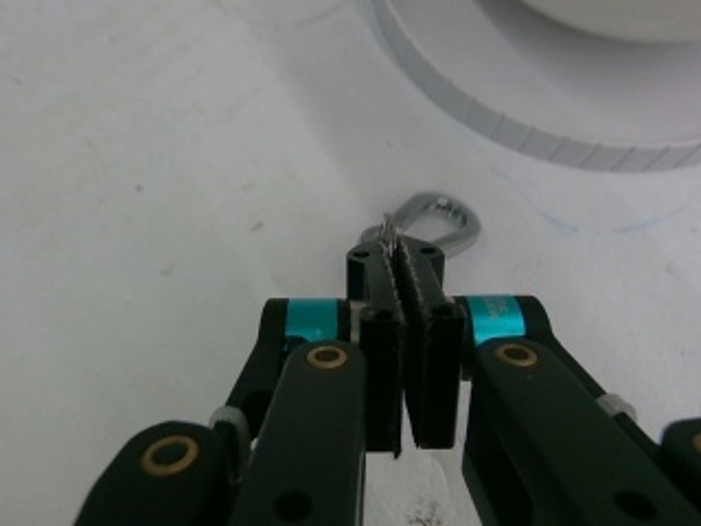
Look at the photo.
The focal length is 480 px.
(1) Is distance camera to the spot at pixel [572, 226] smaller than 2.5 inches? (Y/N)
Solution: N
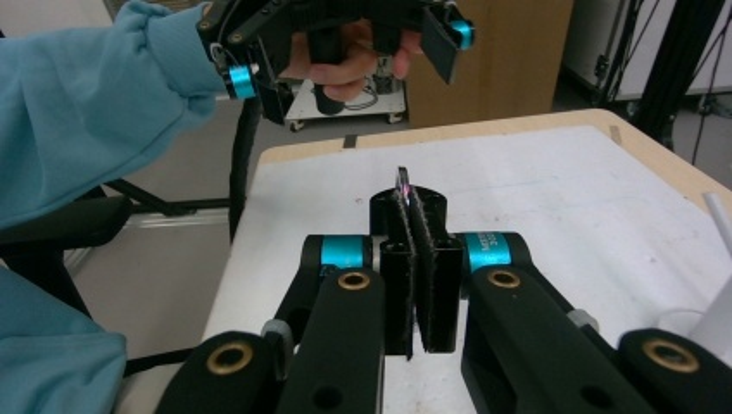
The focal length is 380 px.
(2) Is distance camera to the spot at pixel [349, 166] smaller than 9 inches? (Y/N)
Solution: N
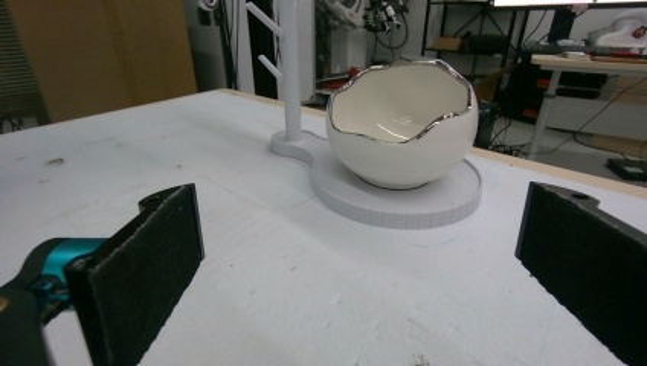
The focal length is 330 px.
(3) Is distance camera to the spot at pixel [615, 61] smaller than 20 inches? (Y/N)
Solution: N
